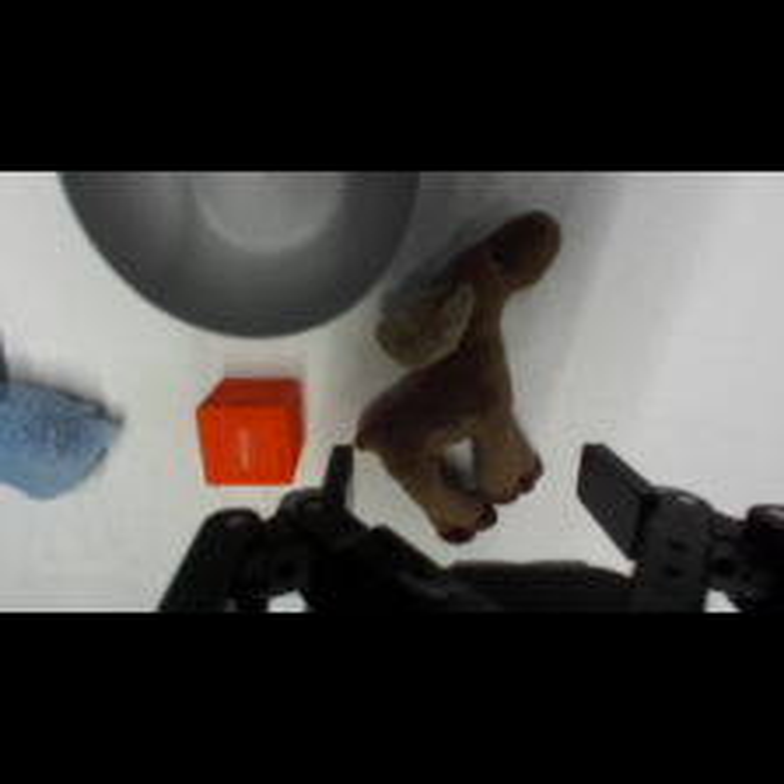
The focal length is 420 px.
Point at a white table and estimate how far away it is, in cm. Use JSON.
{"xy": [684, 316], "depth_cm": 29.6}
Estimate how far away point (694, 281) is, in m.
0.29
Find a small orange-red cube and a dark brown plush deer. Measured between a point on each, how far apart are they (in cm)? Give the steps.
Small orange-red cube: pixel (250, 428), depth ≈ 26.5 cm
Dark brown plush deer: pixel (460, 393), depth ≈ 25.5 cm
Offset in the image plane ≈ 13.1 cm
Depth offset = 26.5 − 25.5 = 1.0 cm
Straight-line distance = √(offset in the image plane² + depth offset²) = √(13.1² + 1.0²) = 13.1 cm
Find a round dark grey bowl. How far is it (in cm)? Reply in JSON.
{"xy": [246, 246], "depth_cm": 26.7}
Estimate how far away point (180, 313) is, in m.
0.23
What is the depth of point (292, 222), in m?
0.26
